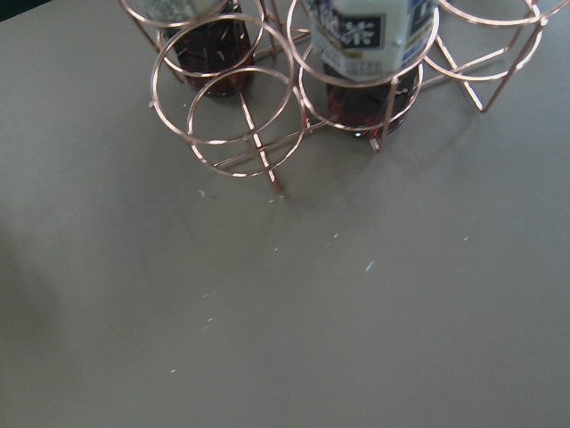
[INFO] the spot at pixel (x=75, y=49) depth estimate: 16.2 inches
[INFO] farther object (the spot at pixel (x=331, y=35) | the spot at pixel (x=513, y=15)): the spot at pixel (x=513, y=15)
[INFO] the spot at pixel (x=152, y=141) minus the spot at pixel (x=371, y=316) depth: 2.5 inches
